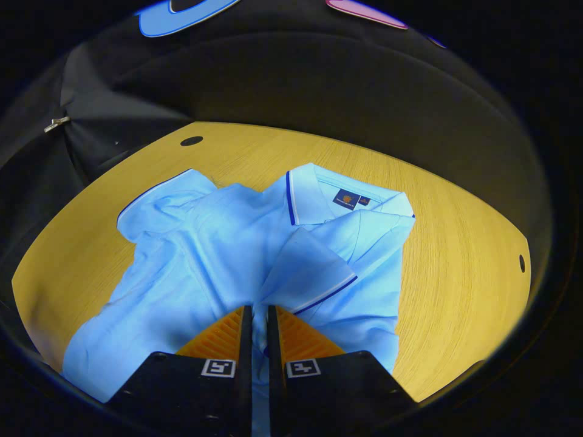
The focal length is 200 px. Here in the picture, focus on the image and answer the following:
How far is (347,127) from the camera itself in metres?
0.32

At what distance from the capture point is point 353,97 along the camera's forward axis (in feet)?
0.83

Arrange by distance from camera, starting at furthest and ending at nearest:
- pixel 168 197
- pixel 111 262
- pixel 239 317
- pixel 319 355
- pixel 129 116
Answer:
1. pixel 129 116
2. pixel 168 197
3. pixel 111 262
4. pixel 239 317
5. pixel 319 355

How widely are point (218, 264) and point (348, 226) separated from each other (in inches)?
4.92

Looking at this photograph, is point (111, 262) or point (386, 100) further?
point (386, 100)

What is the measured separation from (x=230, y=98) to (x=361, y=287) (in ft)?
1.47

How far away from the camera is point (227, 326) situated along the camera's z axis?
100 mm

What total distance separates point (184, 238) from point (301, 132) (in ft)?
1.08

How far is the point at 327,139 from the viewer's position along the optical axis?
0.35 m

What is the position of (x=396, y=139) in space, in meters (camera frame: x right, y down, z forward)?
(0.198, -0.161, 0.290)

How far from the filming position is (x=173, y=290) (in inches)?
5.22

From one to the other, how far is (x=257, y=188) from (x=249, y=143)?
0.492 ft

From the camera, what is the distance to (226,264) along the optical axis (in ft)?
0.52

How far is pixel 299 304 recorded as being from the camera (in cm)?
13.0

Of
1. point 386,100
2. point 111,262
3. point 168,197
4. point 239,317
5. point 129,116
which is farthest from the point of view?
point 129,116

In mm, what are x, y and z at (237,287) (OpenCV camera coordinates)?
(-42, 64, 145)

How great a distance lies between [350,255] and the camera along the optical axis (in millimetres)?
166

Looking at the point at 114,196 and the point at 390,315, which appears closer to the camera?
the point at 390,315

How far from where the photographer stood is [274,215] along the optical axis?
0.20 m

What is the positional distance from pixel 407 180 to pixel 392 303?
0.23m

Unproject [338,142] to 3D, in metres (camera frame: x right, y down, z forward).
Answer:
(0.096, -0.166, 0.345)

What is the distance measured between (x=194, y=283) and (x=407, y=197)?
265 millimetres

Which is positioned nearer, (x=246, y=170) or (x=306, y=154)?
(x=246, y=170)
